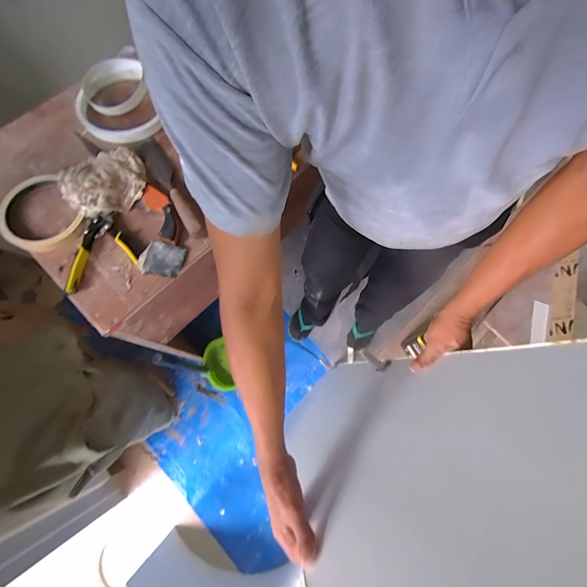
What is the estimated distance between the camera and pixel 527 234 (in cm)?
38.4

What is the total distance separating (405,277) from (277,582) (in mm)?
1261

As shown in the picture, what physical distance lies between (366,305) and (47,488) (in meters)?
1.249

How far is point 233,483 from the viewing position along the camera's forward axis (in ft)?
3.817

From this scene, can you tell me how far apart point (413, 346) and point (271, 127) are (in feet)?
3.939

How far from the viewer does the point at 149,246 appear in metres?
0.596

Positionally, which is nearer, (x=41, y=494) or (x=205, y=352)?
(x=41, y=494)

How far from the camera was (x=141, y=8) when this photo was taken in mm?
163

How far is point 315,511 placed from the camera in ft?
1.337

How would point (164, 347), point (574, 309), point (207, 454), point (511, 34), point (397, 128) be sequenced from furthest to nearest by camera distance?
point (574, 309) > point (207, 454) > point (164, 347) > point (397, 128) > point (511, 34)

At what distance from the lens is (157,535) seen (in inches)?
44.52

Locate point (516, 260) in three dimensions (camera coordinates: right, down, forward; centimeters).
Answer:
(31.3, -4.7, 39.8)

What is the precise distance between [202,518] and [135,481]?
1.011ft

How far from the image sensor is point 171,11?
6.20 inches

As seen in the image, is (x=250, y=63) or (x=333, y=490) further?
(x=333, y=490)

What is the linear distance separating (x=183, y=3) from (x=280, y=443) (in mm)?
450

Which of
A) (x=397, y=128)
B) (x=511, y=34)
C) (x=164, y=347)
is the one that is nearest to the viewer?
(x=511, y=34)

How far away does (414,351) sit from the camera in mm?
1247

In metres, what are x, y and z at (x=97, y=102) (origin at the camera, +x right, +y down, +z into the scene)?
(-0.478, -0.463, 0.690)

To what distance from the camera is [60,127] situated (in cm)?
73.5

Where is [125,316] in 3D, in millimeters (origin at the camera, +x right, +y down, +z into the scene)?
(-344, 48, 579)

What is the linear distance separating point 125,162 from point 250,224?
1.923 ft
